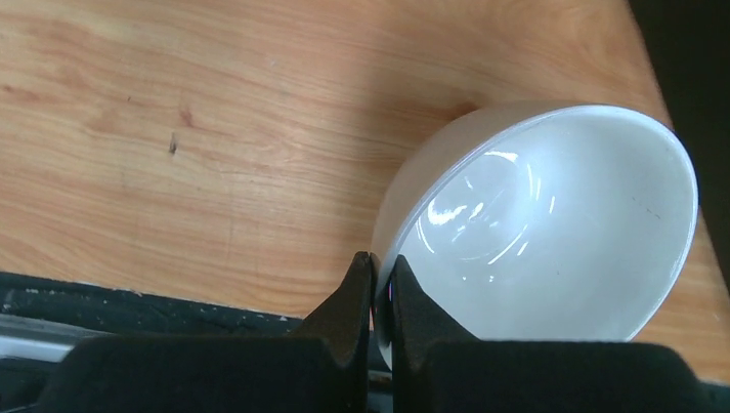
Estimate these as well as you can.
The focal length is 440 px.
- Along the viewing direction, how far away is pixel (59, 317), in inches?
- Along the camera's viewing axis, pixel (59, 317) is 9.0 in out.
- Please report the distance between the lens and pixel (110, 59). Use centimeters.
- From the lens, pixel (110, 59) is about 19.9 cm away.
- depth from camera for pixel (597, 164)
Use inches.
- Pixel (597, 164) lies at roughly 6.3 in from the camera.
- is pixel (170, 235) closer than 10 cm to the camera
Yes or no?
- no
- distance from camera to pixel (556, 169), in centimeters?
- The range from the camera to pixel (556, 169) is 17.4 cm.
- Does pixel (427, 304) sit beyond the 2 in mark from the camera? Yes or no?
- yes
